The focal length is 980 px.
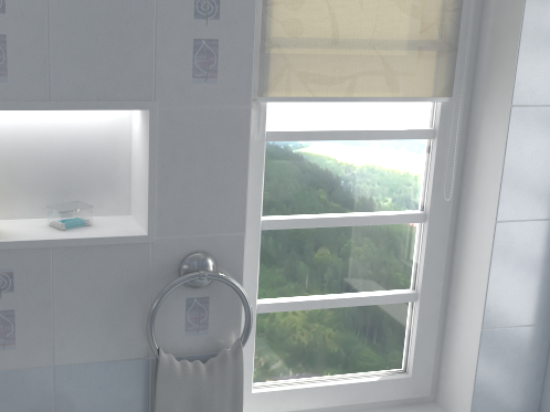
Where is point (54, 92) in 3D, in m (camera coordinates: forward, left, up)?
(2.32, 0.52, 0.27)

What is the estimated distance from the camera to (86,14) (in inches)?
90.7

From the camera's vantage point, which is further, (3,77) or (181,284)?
(181,284)

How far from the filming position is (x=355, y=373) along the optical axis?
3.05 metres

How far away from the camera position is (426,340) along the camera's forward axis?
309 centimetres

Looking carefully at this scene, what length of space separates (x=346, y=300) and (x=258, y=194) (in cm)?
46

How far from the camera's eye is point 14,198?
8.33 ft

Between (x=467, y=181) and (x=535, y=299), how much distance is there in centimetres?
41

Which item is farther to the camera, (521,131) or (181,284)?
(521,131)

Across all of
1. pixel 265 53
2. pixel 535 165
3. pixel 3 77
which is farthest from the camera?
pixel 535 165

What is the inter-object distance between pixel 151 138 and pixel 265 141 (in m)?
0.43

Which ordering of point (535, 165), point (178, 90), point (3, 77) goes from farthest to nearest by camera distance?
point (535, 165), point (178, 90), point (3, 77)

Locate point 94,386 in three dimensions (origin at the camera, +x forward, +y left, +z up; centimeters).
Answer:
(254, 47, -47)

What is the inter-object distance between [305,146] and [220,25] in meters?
0.51

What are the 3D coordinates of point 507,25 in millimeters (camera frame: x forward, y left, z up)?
(2769, -641, 494)

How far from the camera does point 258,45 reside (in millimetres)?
2665

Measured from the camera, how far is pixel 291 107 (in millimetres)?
2757

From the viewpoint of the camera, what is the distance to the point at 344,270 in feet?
9.66

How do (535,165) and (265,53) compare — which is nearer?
(265,53)

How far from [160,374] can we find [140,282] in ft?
0.81

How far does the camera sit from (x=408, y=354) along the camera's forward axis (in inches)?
122

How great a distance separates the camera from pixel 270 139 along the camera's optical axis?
2.75 m

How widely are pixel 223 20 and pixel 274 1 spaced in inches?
10.2
